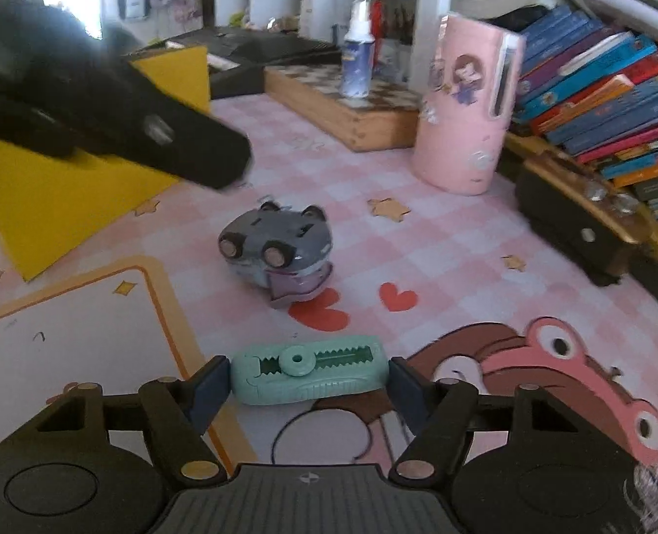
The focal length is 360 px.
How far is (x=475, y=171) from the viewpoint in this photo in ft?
1.031

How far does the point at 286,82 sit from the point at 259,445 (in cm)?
48.1

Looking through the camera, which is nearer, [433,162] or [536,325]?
[536,325]

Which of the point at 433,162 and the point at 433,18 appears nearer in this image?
the point at 433,162

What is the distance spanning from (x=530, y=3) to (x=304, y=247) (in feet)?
1.362

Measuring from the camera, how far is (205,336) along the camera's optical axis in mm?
186

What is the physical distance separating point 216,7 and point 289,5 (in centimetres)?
41.2

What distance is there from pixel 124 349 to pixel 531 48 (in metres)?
0.537

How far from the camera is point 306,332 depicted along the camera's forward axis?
0.640 feet

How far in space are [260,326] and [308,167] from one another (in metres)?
0.198

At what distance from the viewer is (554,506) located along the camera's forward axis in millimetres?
40

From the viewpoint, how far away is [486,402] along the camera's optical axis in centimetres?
8.2

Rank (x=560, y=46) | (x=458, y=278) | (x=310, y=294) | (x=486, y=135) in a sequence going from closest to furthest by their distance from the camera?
(x=310, y=294) → (x=458, y=278) → (x=486, y=135) → (x=560, y=46)

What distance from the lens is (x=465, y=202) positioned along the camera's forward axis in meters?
0.321

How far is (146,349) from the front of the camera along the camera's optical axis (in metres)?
0.175

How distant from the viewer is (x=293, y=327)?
0.197 metres

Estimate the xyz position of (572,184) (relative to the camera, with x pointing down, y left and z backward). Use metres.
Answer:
(-0.072, -0.212, -0.260)

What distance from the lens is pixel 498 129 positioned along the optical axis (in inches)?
11.37

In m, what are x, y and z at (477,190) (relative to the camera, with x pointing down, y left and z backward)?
(-0.074, -0.145, -0.331)

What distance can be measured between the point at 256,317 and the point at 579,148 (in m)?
0.425

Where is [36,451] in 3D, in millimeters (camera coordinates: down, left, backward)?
(35, 55, -46)

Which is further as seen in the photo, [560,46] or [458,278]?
[560,46]

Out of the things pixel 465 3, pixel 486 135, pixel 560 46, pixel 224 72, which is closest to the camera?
pixel 486 135
